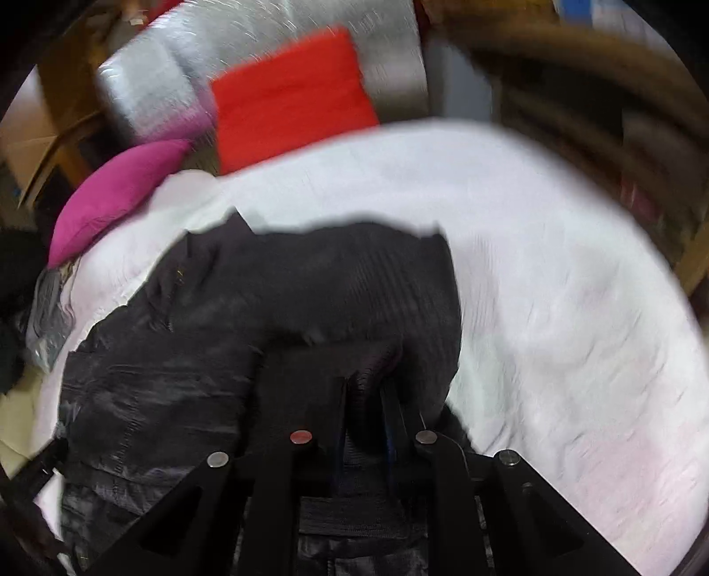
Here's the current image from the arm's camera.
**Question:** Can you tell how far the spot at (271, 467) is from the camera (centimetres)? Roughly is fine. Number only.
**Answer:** 6

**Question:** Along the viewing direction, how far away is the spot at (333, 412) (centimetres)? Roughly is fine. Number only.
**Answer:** 9

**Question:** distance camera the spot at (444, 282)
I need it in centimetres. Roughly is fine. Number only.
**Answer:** 15

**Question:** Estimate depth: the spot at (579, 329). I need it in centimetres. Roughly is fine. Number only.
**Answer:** 15

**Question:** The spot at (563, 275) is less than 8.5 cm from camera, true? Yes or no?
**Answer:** no

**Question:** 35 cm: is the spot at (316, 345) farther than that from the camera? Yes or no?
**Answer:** no

